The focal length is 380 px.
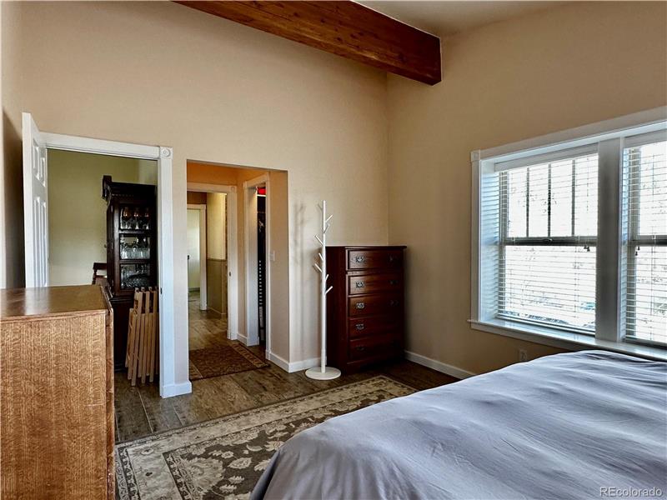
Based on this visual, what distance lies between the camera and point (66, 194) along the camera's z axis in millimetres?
4945

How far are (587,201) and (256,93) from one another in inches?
115

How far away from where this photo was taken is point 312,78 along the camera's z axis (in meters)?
3.90

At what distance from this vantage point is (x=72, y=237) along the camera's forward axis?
5.00 metres

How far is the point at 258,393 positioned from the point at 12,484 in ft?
8.25

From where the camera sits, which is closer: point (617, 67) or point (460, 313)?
point (617, 67)

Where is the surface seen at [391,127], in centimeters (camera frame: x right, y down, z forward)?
(67, -140, 435)

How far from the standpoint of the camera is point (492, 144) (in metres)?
3.25

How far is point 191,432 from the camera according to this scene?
254 centimetres

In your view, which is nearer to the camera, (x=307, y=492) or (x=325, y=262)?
(x=307, y=492)

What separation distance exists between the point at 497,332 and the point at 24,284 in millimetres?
3424

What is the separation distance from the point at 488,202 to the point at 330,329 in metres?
1.96

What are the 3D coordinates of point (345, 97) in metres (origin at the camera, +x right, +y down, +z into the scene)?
(0.13, -1.66, 4.11)

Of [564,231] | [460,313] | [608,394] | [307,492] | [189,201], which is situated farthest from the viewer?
[189,201]

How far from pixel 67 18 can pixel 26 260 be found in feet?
6.30

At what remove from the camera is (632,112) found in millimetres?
2402

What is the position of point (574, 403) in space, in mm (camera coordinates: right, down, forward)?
(848, 541, 1330)

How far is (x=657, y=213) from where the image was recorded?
2.44 m

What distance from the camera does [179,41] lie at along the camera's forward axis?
10.4 ft

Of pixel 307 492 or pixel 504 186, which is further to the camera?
pixel 504 186

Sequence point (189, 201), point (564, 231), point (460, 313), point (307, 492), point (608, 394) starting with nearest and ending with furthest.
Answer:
point (307, 492) → point (608, 394) → point (564, 231) → point (460, 313) → point (189, 201)

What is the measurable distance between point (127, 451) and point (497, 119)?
3.64 meters

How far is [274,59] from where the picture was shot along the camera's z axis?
3660mm
